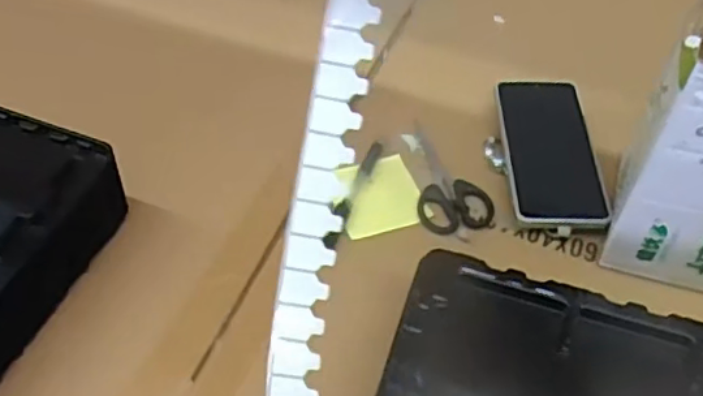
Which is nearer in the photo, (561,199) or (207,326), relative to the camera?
(207,326)

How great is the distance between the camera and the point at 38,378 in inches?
20.73

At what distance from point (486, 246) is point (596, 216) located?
95 millimetres

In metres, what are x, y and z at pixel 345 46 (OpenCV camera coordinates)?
(-0.003, -0.085, 0.418)

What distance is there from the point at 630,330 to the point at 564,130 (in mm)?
227

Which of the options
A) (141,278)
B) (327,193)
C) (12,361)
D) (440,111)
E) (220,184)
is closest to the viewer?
(327,193)

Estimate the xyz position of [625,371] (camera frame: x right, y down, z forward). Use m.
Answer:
(0.175, 0.111, 0.477)

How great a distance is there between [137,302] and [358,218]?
18.9 cm

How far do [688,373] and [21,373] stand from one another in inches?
17.73

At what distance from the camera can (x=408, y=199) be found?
639 mm

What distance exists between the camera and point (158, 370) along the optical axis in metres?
0.539

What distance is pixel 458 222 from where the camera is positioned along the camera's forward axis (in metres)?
0.627

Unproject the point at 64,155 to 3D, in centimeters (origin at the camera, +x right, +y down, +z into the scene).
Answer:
(-21.6, -3.2, 56.3)

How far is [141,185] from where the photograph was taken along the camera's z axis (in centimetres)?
84.8

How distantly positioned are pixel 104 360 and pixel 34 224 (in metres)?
0.109

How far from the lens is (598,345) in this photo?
48.9cm

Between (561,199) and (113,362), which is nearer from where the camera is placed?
(113,362)

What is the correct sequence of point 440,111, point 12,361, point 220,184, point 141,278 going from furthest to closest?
1. point 220,184
2. point 440,111
3. point 141,278
4. point 12,361

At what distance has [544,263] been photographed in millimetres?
610

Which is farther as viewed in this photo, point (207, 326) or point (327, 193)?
point (207, 326)

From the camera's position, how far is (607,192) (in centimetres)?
63.1

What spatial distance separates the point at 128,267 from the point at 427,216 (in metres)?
0.246

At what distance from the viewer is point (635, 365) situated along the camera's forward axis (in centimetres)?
47.9
